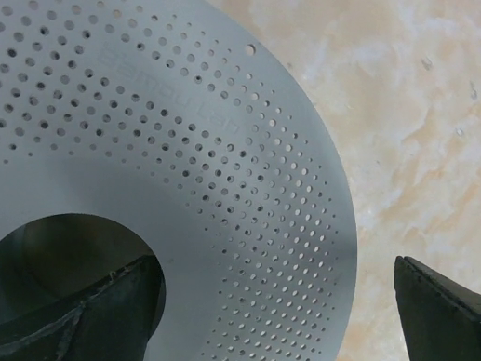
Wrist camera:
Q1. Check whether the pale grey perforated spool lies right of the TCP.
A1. no

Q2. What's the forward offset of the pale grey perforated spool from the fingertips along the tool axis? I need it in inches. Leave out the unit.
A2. 0.5

